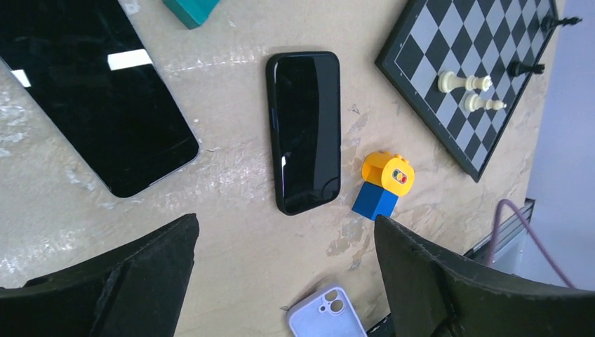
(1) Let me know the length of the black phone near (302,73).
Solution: 14.9 cm
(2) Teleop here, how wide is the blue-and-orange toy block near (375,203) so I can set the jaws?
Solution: 4.3 cm
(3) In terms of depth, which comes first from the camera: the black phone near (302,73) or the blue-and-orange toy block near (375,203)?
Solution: The black phone
